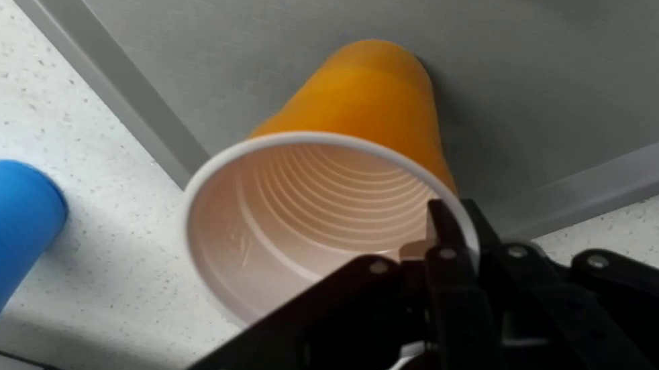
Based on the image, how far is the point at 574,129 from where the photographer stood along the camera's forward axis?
24.6 centimetres

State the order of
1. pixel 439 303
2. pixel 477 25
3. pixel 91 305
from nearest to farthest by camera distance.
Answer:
1. pixel 439 303
2. pixel 477 25
3. pixel 91 305

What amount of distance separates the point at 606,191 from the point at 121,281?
0.32 metres

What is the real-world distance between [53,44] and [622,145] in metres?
0.29

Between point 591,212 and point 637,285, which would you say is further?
point 591,212

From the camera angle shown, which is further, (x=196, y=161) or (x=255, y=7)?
(x=196, y=161)

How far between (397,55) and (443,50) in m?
0.03

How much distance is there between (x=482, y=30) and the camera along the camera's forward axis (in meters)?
0.23

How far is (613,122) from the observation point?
0.24m

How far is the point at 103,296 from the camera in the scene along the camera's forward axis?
37.5 centimetres

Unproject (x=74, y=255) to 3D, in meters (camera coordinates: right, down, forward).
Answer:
(-0.176, 0.049, 0.355)

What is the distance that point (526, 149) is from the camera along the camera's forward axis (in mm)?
256

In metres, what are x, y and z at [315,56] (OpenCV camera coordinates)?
(-0.007, -0.065, 0.248)

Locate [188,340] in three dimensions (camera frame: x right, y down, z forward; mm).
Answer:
(-108, 120, 389)

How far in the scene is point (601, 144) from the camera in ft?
0.81

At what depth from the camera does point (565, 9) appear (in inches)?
8.53

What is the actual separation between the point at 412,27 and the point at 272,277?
13.5 cm

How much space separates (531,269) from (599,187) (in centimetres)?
17.0

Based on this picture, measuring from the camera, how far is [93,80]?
25.8 centimetres

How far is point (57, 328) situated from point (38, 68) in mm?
223

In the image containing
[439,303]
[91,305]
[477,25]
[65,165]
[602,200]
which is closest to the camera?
[439,303]

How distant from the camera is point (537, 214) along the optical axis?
0.875 ft

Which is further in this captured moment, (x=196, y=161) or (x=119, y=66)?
(x=196, y=161)
